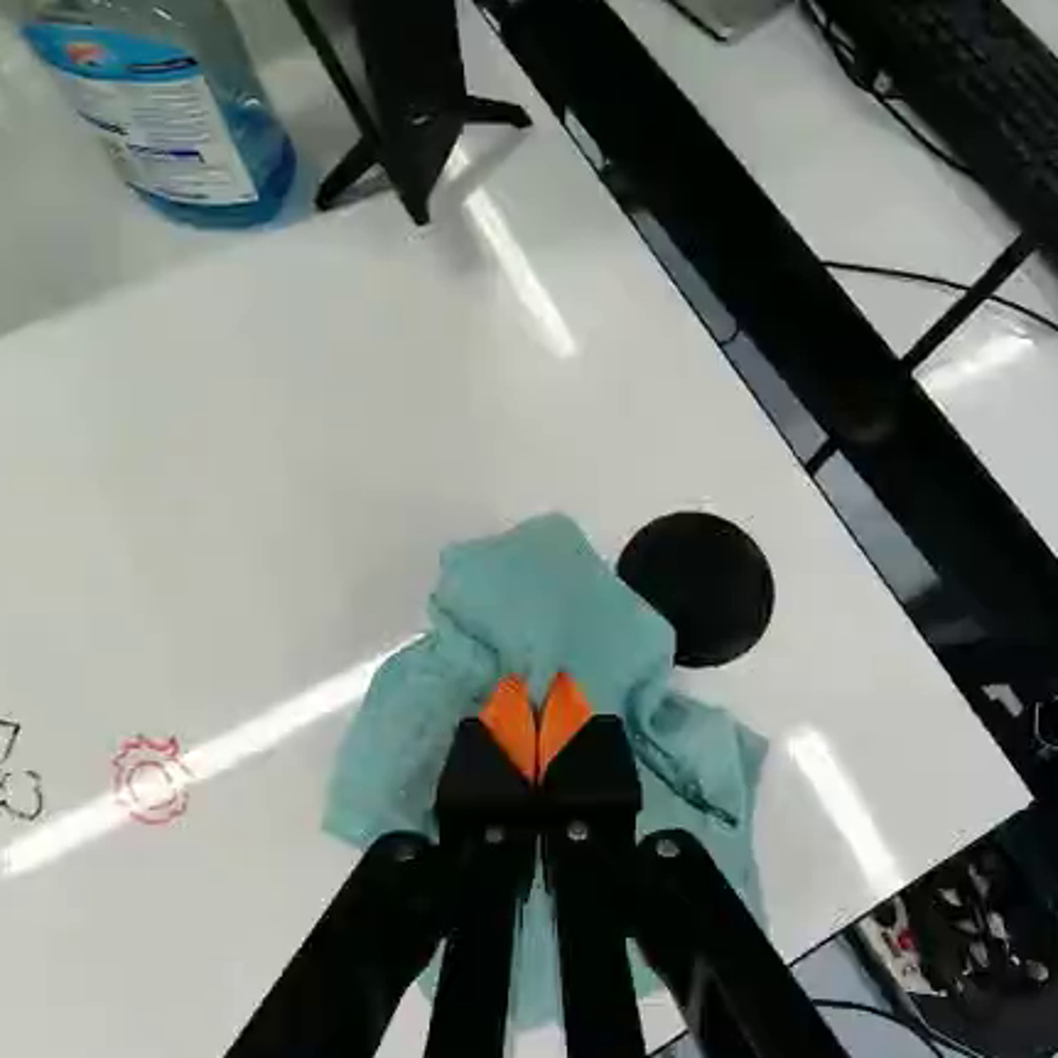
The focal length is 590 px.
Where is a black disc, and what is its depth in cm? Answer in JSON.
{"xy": [695, 592], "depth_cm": 33.0}
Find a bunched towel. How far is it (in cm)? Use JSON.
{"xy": [533, 597], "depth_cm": 20.1}
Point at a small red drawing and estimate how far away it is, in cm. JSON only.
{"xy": [153, 781], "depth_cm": 31.0}
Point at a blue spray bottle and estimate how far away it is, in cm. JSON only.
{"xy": [175, 111], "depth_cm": 30.6}
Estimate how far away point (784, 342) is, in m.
0.390
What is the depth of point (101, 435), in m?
0.351
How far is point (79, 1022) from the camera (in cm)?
28.4
